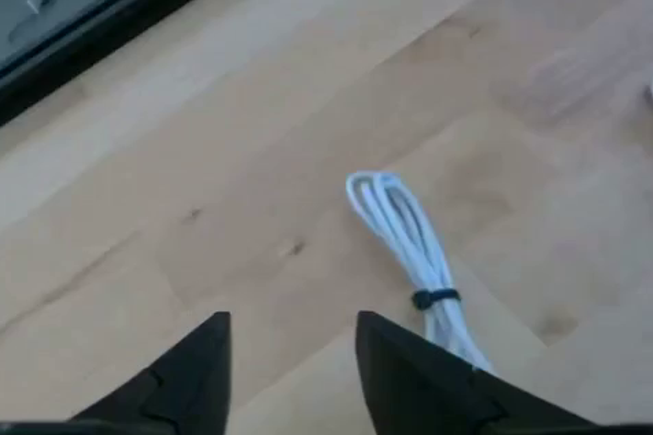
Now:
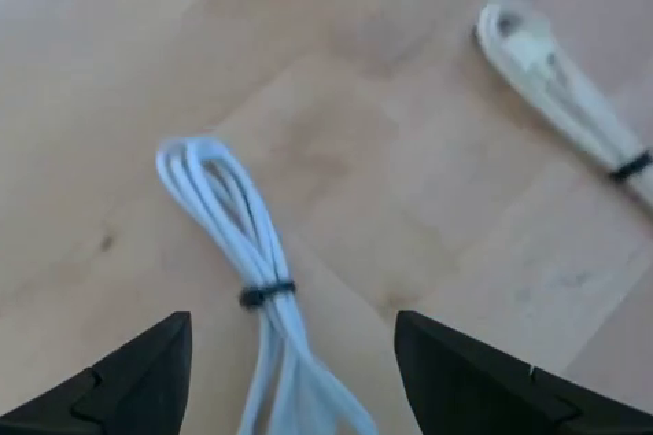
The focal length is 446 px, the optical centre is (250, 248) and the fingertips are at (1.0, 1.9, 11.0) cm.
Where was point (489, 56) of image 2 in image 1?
out of view
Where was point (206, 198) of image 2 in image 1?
[389, 216]
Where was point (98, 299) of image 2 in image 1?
[287, 293]
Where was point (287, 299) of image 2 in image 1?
[453, 305]
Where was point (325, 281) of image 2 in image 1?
[484, 300]
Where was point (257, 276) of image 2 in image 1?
[427, 282]
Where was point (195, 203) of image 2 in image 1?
[379, 220]
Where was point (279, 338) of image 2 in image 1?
[444, 335]
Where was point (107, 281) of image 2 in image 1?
[295, 279]
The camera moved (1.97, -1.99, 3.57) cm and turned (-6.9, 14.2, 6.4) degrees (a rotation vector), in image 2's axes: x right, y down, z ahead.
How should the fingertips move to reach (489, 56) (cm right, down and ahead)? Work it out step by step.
In image 1: out of view, so can't triangulate
Depth by eye ≈ 16.1 cm
Right of the camera = (x − centre x) × depth ÷ focal length = (489 − 250) × 16.1 ÷ 446 = 8.6 cm
Down from the camera = (y − centre y) × depth ÷ focal length = (56 − 248) × 16.1 ÷ 446 = -6.9 cm
From the fingertips = (right, down, depth) − fingertips = (8.6, -6.9, 16.1) − (1.0, 1.9, 11.0) = (7.6, -8.8, 5.1) cm
If I closed now, would that point be between the fingertips? no
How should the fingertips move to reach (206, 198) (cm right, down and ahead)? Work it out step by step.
In image 1: (389, 216)
Lens distortion: small
Without the rotation = (389, 216) rotated by (6.9, -14.2, -6.4) degrees = (268, 155)
Parallax in x = 268 − 206 = 62 px
Pixels from centre = 268 − 250 = 18 px
Depth = (focal length × move right − pixels from centre × move ahead) ÷ parallax = (446 × 1.97 − 18 × 3.57) ÷ 62 = (878.62 − 64.26) ÷ 62 = 814.36 ÷ 62 = 13.1 cm
Right of the camera = (x − centre x) × depth ÷ focal length = (206 − 250) × 13.1 ÷ 446 = -1.3 cm
Down from the camera = (y − centre y) × depth ÷ focal length = (198 − 248) × 13.1 ÷ 446 = -1.5 cm
From the fingertips = (right, down, depth) − fingertips = (-1.3, -1.5, 13.1) − (1.0, 1.9, 11.0) = (-2.3, -3.4, 2.1) cm
If I closed now, would that point be between the fingertips? no
